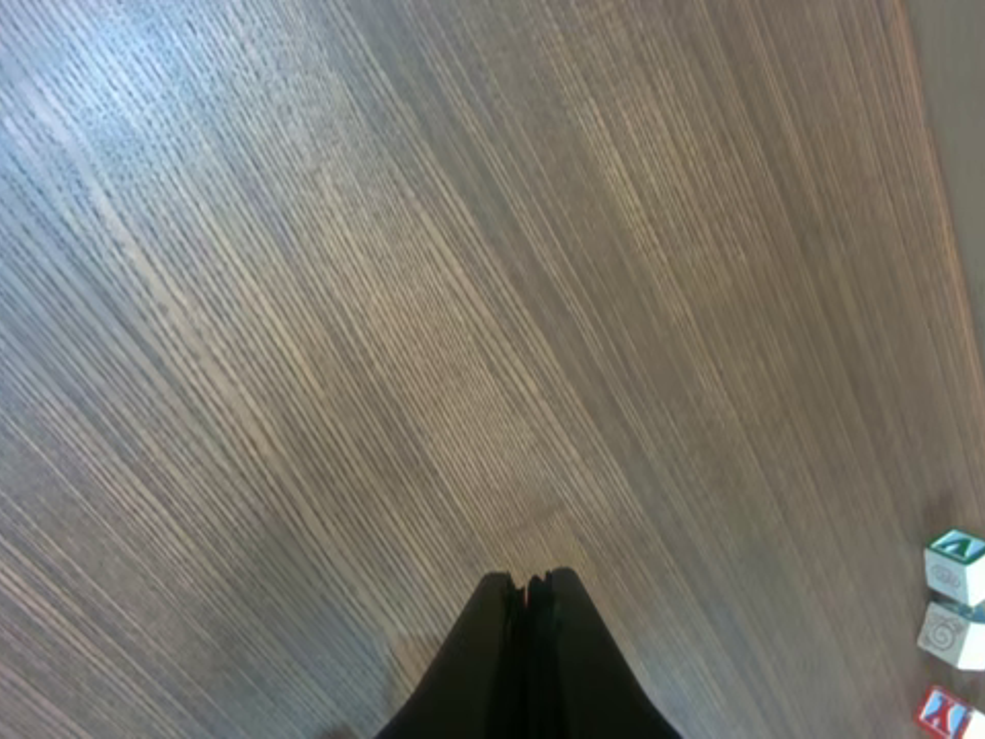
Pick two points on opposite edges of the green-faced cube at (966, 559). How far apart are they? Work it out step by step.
Real size ≈ 4.1 cm
Endpoints: (952, 599), (974, 537)
Size in pixels = √((974 - 952)² + (599 - 537)²) = 66 px
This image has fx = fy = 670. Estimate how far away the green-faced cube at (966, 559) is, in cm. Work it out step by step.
Depth = focal length × real size / size in pixels = 670 × 4.1 / 66 = 41.6 cm
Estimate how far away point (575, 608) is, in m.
0.079
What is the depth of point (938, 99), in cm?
35.6
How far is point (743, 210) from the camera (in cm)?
32.1
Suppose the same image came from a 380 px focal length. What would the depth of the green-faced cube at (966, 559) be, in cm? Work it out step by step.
Depth = focal length × real size / size in pixels = 380 × 4.1 / 66 = 23.6 cm
